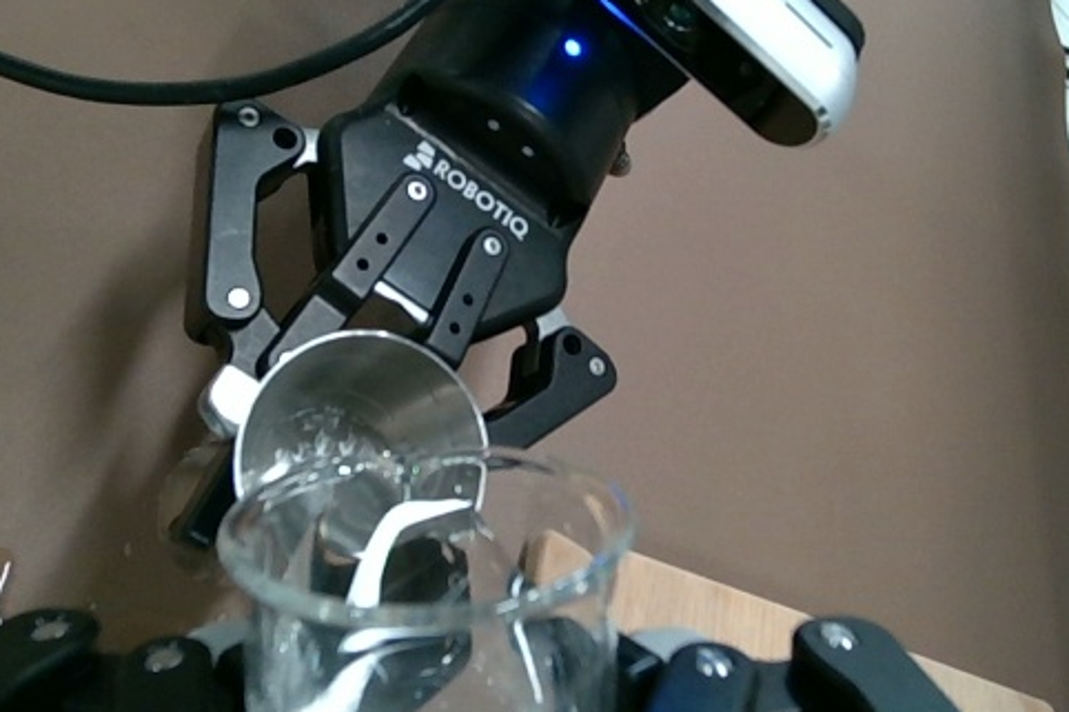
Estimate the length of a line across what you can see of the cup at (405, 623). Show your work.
Physical size ≈ 4.5 cm
Edge pixels: (251, 623), (611, 623)
Apparent size = 611 - 251 = 360 px
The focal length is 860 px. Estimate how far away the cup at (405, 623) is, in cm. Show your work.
Distance from the camera = focal length · physical size / apparent size = 860 · 4.5 / 360 = 10.8 cm
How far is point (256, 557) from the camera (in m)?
0.12
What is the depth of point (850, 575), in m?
0.36
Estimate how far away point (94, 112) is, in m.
0.31
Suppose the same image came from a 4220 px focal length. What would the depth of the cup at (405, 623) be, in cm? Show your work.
Distance from the camera = focal length · physical size / apparent size = 4220 · 4.5 / 360 = 52.8 cm
